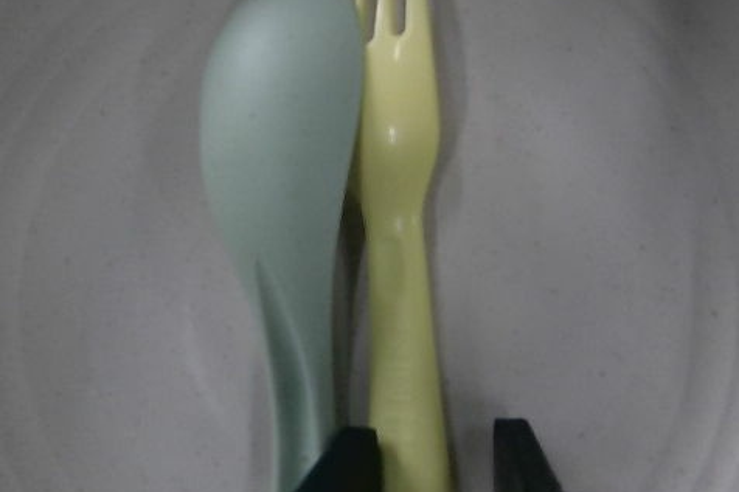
Held up as a printed transparency and seen from its reverse side, which side of the yellow fork at (401, 219) would the pale mint-green spoon at (278, 142) be on, left or right?
Answer:
right
If a divider were set up midway between the yellow fork at (401, 219) and the pale mint-green spoon at (278, 142), which compartment would the yellow fork at (401, 219) end up in, from the camera's view: left or right?
Answer:
right
Which half of the photo could be discarded by mistake without losing the part of the plate at (652, 219), left or right?
Answer:
left
